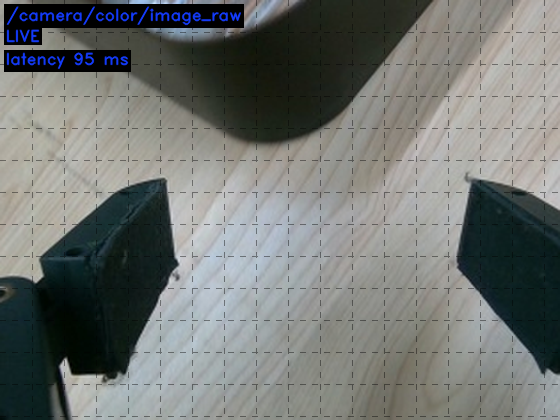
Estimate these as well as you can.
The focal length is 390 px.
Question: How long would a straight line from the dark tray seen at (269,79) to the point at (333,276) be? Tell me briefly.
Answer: I'd say 7.6 cm.

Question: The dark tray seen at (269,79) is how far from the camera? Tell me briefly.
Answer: Estimated at 13.7 cm.

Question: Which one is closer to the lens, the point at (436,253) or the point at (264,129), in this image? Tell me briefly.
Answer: The point at (436,253) sits closer.

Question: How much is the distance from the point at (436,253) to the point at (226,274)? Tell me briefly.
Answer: About 8.2 cm, straight-line.

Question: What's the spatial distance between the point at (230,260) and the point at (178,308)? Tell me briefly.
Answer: Roughly 2.9 cm in a straight line.

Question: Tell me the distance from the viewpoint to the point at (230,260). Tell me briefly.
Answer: About 16.1 cm.

